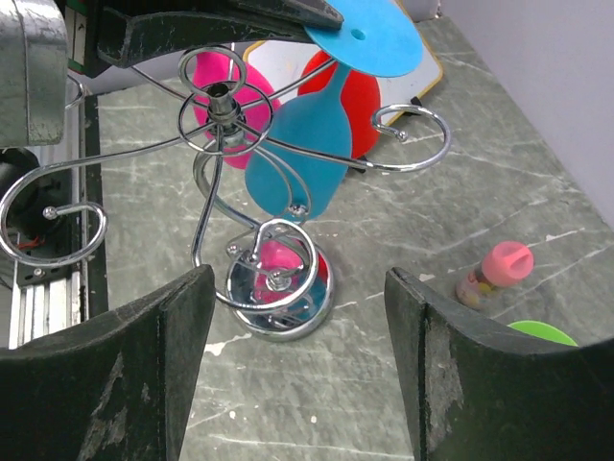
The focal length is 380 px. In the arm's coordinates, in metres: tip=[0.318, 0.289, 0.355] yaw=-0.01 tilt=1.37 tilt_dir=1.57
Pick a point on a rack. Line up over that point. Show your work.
Rack: at (282, 324)
Where the gripper would land: (318, 376)
Gap right in the picture ≈ -0.045 m
Gap up in the picture ≈ 0.059 m
Picture right, in the arm's axes = (cos(yaw), sin(yaw)) = (cos(-0.01), sin(-0.01)) = (1.000, -0.010)
Picture up, in the arm's axes = (-sin(yaw), cos(yaw)) = (0.010, 1.000)
Move = gap right · picture right + gap up · picture up = -0.045 · (1.000, -0.010) + 0.059 · (0.010, 1.000) = (-0.044, 0.059) m
Target = tip + move = (0.318, 0.289) + (-0.044, 0.059) = (0.274, 0.348) m
Length of the move = √((-0.044)² + 0.059²) = 0.074 m
Lined up before moving (within 0.02 m)? 0.074 ≥ 0.02, so no
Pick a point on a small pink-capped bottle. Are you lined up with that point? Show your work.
Small pink-capped bottle: at (506, 266)
Where the gripper would land: (318, 376)
Gap right in the picture ≈ 0.191 m
Gap up in the picture ≈ 0.089 m
Picture right, in the arm's axes = (cos(yaw), sin(yaw)) = (cos(-0.01), sin(-0.01)) = (1.000, -0.010)
Picture up, in the arm's axes = (-sin(yaw), cos(yaw)) = (0.010, 1.000)
Move = gap right · picture right + gap up · picture up = 0.191 · (1.000, -0.010) + 0.089 · (0.010, 1.000) = (0.192, 0.087) m
Target = tip + move = (0.318, 0.289) + (0.192, 0.087) = (0.510, 0.376) m
Length of the move = √(0.192² + 0.087²) = 0.211 m
Lined up (within 0.02 m)? 0.211 ≥ 0.02, so no
